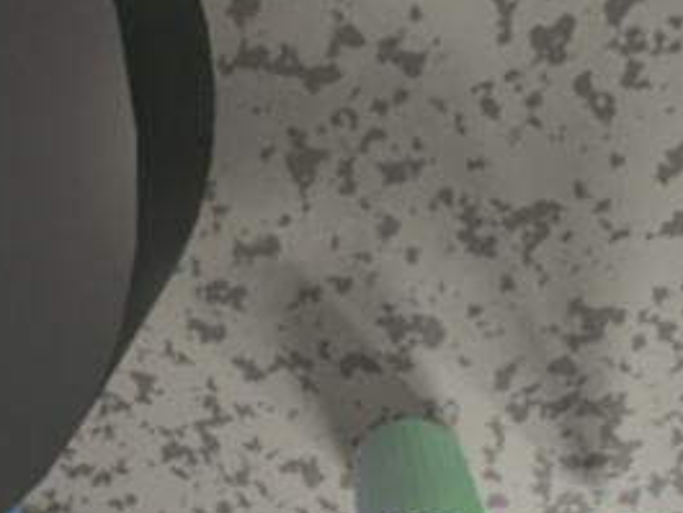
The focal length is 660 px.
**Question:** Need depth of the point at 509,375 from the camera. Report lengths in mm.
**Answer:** about 117 mm

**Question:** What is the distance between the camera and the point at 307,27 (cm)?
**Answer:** about 9.9 cm

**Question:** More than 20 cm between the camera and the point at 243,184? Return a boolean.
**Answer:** false

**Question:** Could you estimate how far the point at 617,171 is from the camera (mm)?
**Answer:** about 107 mm

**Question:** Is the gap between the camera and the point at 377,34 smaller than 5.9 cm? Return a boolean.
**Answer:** false

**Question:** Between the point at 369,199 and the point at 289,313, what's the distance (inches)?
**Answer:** about 0.9 in

